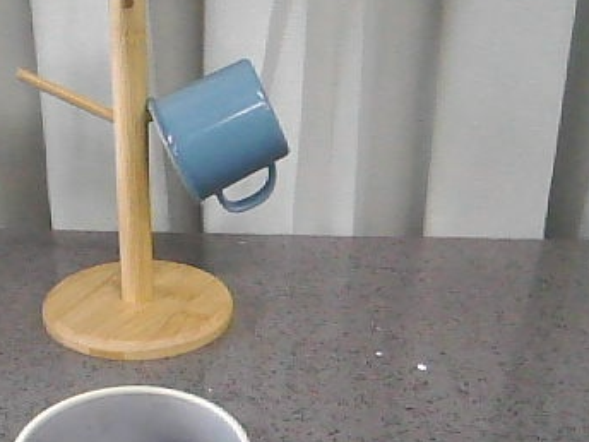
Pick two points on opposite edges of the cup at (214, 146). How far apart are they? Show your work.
Physical span ≈ 6.9 cm
Opposite edges: (174, 165), (276, 120)
Span in the image = √((276 - 174)² + (165 - 120)²) = 111 px
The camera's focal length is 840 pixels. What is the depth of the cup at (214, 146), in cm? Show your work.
Depth = focal length · physical span / span in the image = 840 · 6.9 / 111 = 52.2 cm
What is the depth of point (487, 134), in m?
0.654
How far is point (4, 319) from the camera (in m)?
0.586
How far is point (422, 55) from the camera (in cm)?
64.5
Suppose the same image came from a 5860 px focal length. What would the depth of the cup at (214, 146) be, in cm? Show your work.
Depth = focal length · physical span / span in the image = 5860 · 6.9 / 111 = 364.3 cm
